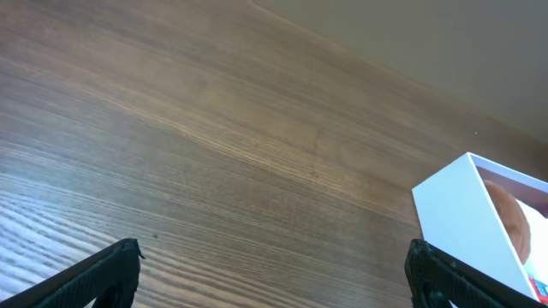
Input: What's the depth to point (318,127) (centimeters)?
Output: 39.0 centimeters
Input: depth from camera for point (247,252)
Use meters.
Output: 0.248 meters
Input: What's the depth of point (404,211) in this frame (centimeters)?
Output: 35.2 centimeters
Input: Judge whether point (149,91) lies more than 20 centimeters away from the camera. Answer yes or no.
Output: yes
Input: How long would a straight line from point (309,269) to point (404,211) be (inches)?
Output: 6.5 inches
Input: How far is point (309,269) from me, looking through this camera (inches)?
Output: 10.2 inches
